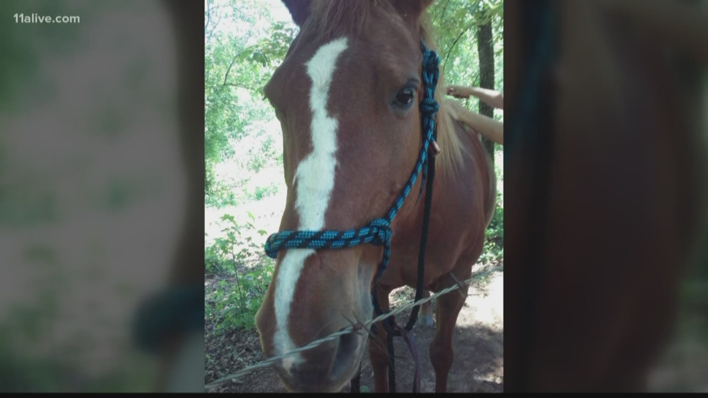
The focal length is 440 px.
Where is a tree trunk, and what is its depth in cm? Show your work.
Pixel: (486, 73)
Edges: (483, 11), (493, 161)
Apparent size = sqrt((493 - 483)^2 + (161 - 11)^2) = 150 px
Physical size ≈ 170.0 cm
Depth = focal length * physical size / apparent size = 440 * 170.0 / 150 = 498.7 cm
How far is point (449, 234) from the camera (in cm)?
336.7
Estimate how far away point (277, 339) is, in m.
1.90
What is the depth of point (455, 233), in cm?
340.8
